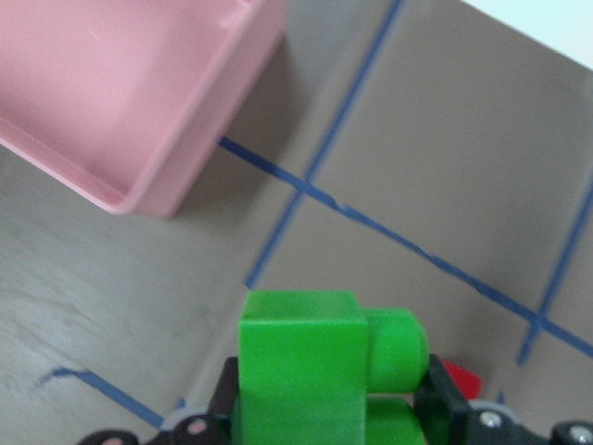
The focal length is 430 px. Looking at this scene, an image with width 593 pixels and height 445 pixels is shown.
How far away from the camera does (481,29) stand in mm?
417

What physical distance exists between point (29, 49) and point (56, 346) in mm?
282

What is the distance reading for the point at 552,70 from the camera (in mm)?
412

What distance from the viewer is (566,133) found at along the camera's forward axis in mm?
405

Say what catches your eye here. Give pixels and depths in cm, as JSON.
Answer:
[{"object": "brick", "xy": [311, 361], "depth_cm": 13.1}]

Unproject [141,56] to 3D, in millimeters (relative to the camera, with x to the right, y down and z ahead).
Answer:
(-154, -157, 409)

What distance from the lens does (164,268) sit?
38.7 cm

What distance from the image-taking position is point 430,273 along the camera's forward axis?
387 mm

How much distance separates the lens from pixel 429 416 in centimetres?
13.8

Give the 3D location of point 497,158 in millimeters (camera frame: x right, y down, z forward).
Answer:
(183, -58, 401)

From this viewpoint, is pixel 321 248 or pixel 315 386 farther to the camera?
pixel 321 248

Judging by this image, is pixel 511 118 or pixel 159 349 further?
pixel 511 118

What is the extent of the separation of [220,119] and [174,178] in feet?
0.226

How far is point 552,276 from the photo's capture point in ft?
1.268

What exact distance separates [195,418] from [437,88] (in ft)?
1.254

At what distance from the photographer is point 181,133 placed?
0.959 ft

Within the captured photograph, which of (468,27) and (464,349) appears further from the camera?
(468,27)

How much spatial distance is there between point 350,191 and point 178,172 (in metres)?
0.155
